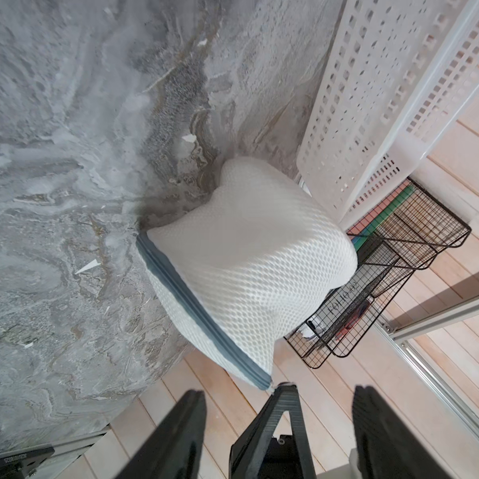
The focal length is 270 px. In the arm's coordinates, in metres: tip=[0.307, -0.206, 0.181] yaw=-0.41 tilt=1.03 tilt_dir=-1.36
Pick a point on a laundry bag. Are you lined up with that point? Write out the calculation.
Laundry bag: at (245, 265)
Spot straight below the gripper: (50, 115)
Offset right in the image ≈ 0.026 m
Offset up in the image ≈ -0.055 m
Image right, in the arm's axes = (cos(yaw), sin(yaw)) = (cos(-0.41), sin(-0.41)) = (0.917, -0.399)
Image up, in the arm's axes = (-sin(yaw), cos(yaw)) = (0.399, 0.917)
Move = offset right × image right + offset up × image up = 0.026 × (0.917, -0.399) + (-0.055) × (0.399, 0.917) = (0.002, -0.061) m
Goal = tip + move = (0.307, -0.206) + (0.002, -0.061) = (0.309, -0.267) m
Distance to move = √(0.002² + (-0.061)²) = 0.061 m
Lined up (within 0.02 m)? 0.061 ≥ 0.02, so no
